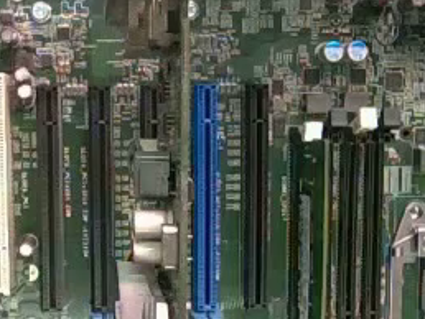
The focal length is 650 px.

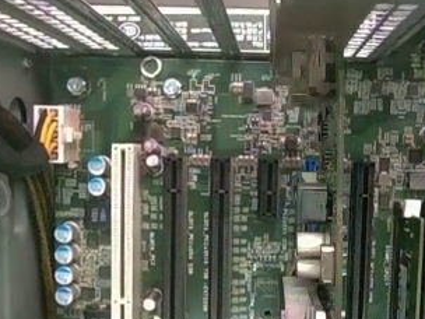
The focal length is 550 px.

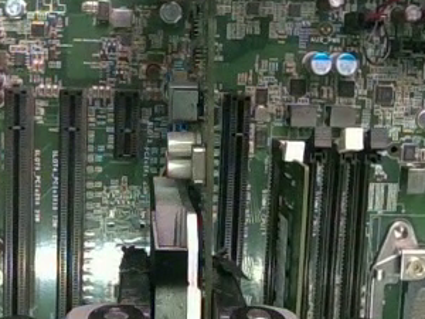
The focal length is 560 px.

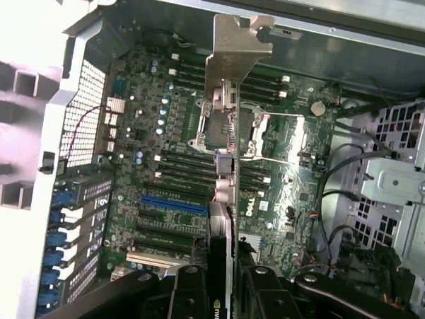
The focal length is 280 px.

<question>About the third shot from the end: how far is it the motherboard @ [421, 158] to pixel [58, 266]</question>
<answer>6.5 in</answer>
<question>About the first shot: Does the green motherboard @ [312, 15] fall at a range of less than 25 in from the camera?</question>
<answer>yes</answer>
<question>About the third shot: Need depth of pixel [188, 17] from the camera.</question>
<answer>8.1 in</answer>
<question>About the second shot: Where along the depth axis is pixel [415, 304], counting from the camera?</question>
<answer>9.2 in</answer>
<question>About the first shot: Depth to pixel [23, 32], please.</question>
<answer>10.2 in</answer>
